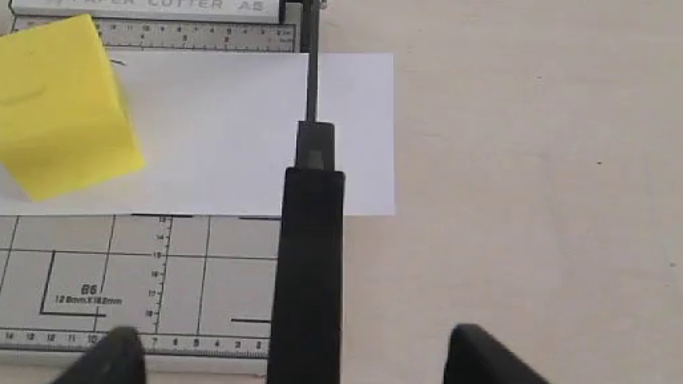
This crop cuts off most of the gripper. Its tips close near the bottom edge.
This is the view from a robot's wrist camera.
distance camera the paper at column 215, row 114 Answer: 0.37 meters
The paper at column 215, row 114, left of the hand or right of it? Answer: left
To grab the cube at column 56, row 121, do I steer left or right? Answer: left
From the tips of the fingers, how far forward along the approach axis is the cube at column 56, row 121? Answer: 0.20 meters
